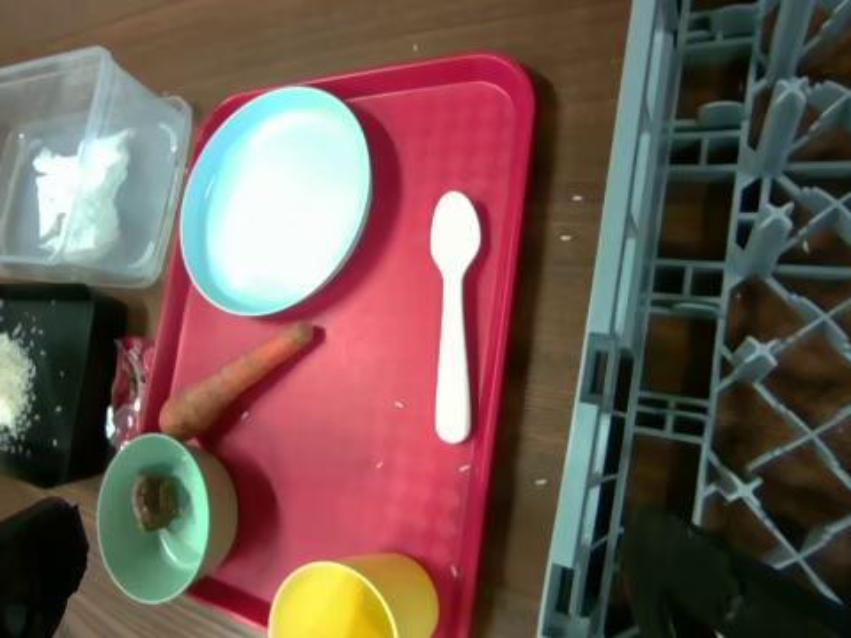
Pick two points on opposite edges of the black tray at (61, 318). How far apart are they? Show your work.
Real span ≈ 19.5 cm
Edges: (8, 474), (46, 285)
Span in the image = √((46 - 8)² + (474 - 285)²) = 193 px
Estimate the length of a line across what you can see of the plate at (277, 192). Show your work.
Real span ≈ 18.0 cm
Edges: (275, 91), (275, 311)
Span in the image = 311 - 91 = 220 px
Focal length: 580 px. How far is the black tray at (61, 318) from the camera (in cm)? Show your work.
Distance from the camera = focal length × real span / span in the image = 580 × 19.5 / 193 = 58.6 cm
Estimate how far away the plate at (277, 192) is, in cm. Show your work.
Distance from the camera = focal length × real span / span in the image = 580 × 18.0 / 220 = 47.5 cm
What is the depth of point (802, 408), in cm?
27.0
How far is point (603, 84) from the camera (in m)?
0.351
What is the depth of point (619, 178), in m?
0.242
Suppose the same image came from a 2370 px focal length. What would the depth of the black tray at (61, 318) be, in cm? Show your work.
Distance from the camera = focal length × real span / span in the image = 2370 × 19.5 / 193 = 239.5 cm
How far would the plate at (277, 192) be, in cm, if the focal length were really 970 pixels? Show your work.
Distance from the camera = focal length × real span / span in the image = 970 × 18.0 / 220 = 79.4 cm
